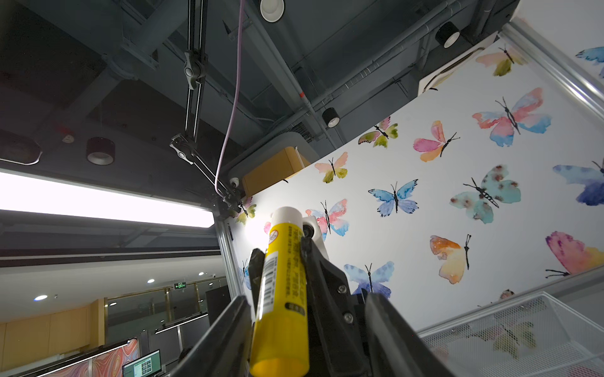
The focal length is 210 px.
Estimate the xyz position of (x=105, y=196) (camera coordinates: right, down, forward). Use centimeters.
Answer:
(-45.4, 1.9, 48.3)

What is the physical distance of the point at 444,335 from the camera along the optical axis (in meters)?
0.49

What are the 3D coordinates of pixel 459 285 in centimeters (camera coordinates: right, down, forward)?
(38.4, 22.7, 52.2)

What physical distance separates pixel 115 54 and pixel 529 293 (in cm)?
208.4

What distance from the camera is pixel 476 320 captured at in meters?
0.47

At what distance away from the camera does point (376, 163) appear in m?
0.68

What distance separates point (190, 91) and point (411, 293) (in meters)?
0.74

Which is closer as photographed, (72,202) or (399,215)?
(72,202)

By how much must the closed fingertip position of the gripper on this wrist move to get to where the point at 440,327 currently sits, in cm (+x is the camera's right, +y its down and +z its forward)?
(32.4, 26.1, 40.6)

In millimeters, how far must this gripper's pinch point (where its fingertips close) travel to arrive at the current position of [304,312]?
7

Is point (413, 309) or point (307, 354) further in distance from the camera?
point (413, 309)

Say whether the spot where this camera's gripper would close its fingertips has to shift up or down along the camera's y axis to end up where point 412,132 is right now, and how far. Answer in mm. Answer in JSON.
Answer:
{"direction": "up", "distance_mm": 209}

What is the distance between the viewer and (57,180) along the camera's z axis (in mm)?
414

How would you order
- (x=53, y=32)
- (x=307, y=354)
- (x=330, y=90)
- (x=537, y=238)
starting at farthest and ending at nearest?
(x=330, y=90) → (x=53, y=32) → (x=537, y=238) → (x=307, y=354)

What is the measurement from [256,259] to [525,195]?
0.67 meters

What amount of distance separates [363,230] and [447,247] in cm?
21.6

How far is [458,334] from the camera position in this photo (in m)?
0.48

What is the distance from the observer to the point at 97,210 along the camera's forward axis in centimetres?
48.3

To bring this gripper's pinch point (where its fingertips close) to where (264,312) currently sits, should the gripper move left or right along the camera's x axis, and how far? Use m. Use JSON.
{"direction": "left", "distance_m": 0.019}

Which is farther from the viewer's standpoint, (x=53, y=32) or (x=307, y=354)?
(x=53, y=32)

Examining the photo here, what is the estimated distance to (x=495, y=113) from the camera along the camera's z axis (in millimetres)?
561

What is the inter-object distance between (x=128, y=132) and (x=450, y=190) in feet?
9.56

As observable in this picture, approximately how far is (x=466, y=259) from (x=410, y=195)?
0.639 ft

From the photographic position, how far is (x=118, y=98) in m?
1.99

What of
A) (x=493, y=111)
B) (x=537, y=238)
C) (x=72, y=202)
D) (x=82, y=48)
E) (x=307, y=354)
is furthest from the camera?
(x=82, y=48)

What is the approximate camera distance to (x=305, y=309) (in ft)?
0.34

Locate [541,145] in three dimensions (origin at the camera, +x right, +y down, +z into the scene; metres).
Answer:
(0.571, -0.094, 0.505)
